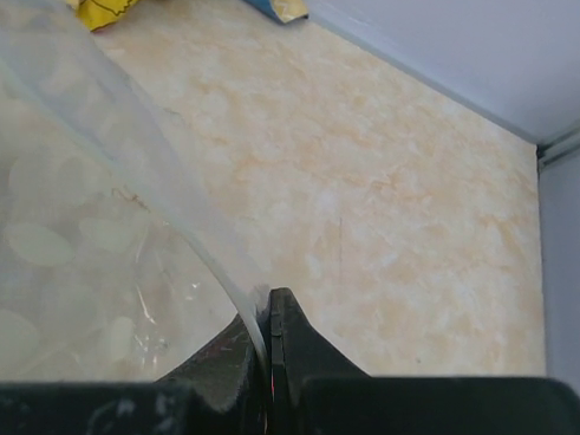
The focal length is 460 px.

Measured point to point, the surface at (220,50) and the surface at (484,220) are 35.2 centimetres apart.
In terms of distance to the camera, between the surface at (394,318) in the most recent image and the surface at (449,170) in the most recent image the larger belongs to the surface at (449,170) in the most recent image.
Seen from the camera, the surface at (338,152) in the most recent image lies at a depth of 48.5 centimetres.
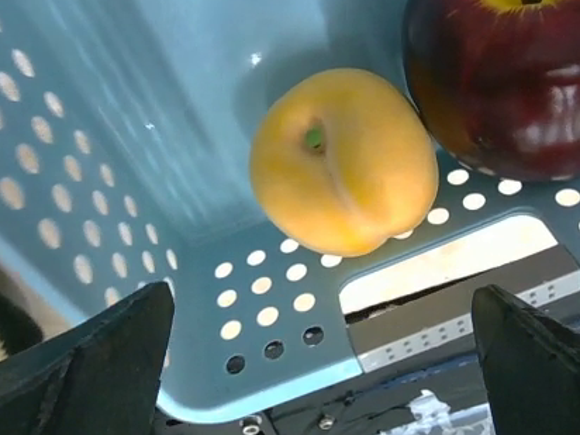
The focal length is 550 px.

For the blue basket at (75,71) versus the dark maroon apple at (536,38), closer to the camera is the dark maroon apple.
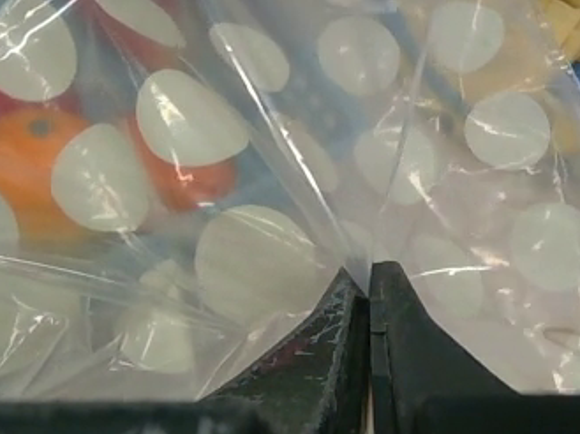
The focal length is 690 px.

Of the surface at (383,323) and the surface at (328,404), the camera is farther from the surface at (383,323).
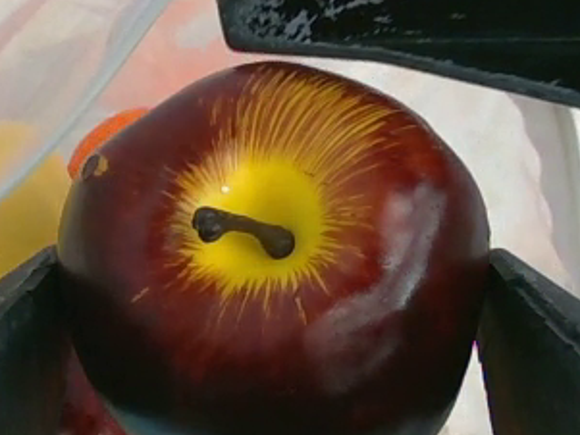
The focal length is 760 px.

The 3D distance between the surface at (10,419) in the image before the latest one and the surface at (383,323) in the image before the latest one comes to 7.5 centimetres.
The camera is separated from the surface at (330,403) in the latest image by 10.7 centimetres.
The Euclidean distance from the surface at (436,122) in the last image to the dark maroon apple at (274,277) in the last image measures 39.6 centimetres.
